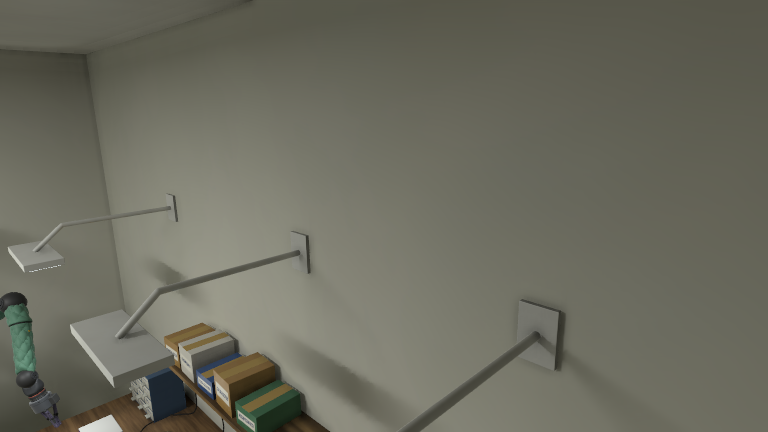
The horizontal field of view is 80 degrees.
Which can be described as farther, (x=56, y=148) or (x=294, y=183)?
(x=56, y=148)

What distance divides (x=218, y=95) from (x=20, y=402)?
7.652 feet

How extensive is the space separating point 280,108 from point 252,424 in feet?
3.222

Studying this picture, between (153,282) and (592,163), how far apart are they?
236.1cm

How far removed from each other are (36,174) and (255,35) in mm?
1913

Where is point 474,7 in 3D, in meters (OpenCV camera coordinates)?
(0.169, -0.390, 0.864)

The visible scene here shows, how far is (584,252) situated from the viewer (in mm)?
799

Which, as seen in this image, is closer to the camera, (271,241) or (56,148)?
(271,241)

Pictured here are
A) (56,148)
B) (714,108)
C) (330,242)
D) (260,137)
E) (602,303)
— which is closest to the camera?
(714,108)

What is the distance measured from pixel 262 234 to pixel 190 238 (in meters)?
0.617

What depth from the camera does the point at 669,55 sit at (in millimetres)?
662

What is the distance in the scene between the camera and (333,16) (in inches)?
44.70

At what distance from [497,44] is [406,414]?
918mm

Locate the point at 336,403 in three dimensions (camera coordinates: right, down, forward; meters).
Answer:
(-0.147, 0.580, 1.428)

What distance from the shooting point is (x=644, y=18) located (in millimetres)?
676

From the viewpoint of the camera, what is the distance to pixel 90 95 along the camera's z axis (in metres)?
2.642

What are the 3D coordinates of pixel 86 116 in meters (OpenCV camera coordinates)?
(-1.704, -0.570, 2.644)

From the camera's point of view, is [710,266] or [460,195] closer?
[710,266]

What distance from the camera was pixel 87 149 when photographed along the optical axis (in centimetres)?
267.2

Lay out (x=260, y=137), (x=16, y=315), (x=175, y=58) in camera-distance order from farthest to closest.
(x=16, y=315) → (x=175, y=58) → (x=260, y=137)

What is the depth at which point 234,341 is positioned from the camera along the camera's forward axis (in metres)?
1.875

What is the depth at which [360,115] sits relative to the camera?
113.0 cm

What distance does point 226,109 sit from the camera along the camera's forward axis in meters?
1.588
